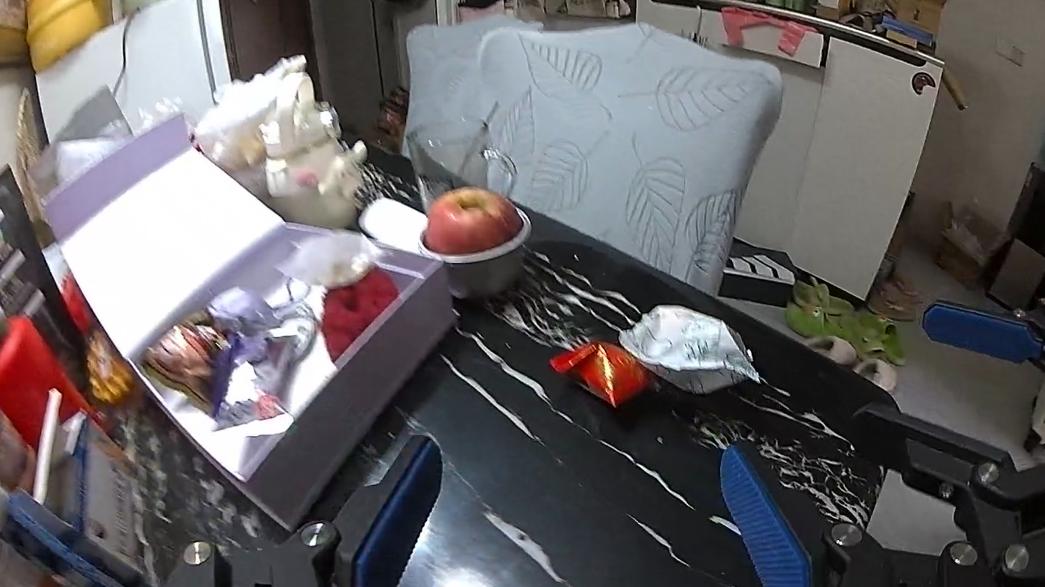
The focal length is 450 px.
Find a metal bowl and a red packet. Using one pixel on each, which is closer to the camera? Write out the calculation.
Metal bowl: at (490, 275), depth ≈ 36.1 cm
Red packet: at (604, 373), depth ≈ 28.7 cm
Comparison: 28.7 < 36.1
Answer: red packet
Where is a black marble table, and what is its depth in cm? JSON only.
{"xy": [548, 559], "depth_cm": 22.2}
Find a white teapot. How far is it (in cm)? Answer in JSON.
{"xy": [308, 170], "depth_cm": 39.5}
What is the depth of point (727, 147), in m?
0.46
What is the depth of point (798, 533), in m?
0.07
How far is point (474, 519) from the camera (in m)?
0.24
